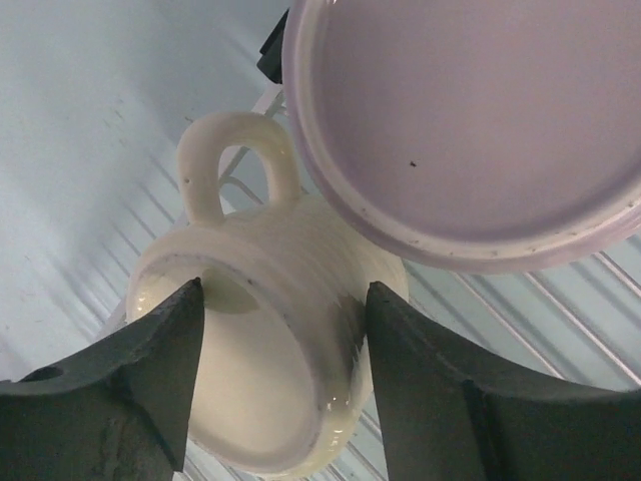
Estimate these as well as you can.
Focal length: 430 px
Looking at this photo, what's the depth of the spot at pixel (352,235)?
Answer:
Close to 5.8 inches.
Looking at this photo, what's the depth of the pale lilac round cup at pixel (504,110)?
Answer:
Close to 3.9 inches.
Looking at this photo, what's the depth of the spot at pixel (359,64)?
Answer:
Close to 4.2 inches.
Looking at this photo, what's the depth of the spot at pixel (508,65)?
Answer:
Close to 3.8 inches.
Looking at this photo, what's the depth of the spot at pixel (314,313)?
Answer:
Close to 4.7 inches.
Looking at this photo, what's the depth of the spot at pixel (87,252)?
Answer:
Close to 13.8 inches.
